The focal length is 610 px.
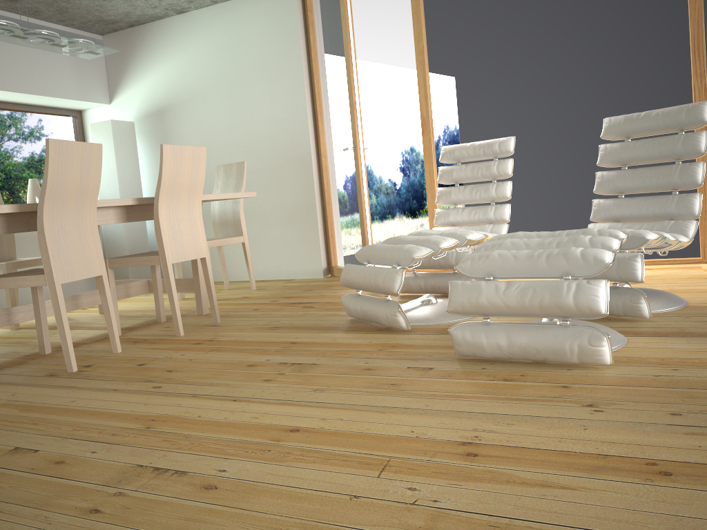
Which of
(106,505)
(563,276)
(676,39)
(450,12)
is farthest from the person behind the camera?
(450,12)

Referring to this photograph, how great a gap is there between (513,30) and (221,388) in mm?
3482

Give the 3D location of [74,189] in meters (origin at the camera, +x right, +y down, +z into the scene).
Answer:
(-1.27, -0.26, 2.79)

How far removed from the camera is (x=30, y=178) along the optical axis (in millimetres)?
5667

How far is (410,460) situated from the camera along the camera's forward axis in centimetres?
148

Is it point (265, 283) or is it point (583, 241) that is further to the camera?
point (265, 283)

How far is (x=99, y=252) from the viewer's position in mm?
2963

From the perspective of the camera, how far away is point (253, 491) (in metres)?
1.39

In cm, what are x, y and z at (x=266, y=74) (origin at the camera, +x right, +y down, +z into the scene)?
(-75, -147, 522)

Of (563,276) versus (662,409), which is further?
(563,276)

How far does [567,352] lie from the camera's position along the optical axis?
2046mm

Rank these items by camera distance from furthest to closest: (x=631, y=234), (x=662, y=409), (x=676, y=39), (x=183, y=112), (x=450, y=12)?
(x=183, y=112) > (x=450, y=12) > (x=676, y=39) > (x=631, y=234) > (x=662, y=409)

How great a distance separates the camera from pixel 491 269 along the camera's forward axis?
2285 mm

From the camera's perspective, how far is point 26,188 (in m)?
5.62

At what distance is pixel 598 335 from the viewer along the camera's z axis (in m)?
2.01

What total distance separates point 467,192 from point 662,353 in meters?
2.23

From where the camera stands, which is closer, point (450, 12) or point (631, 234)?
point (631, 234)

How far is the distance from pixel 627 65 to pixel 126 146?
4213 millimetres

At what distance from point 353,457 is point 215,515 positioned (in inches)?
14.7

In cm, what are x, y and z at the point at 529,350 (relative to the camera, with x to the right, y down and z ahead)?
(61, 36, 212)

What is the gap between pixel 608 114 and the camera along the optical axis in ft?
14.0

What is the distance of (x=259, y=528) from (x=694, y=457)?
962mm

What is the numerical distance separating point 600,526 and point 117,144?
17.3ft
